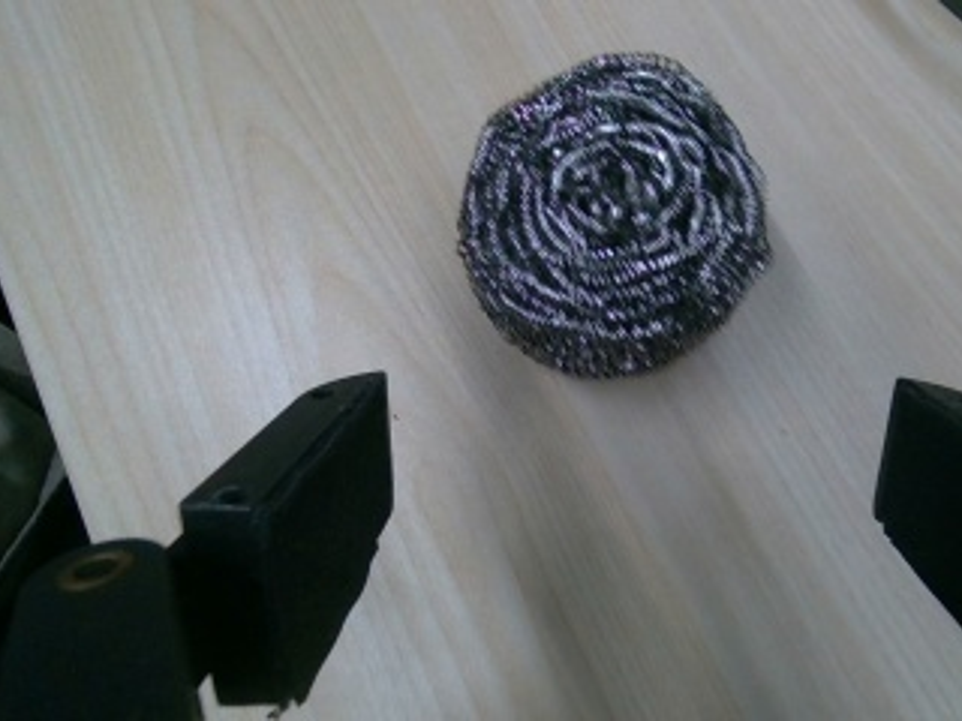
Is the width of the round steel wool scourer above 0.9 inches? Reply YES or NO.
YES
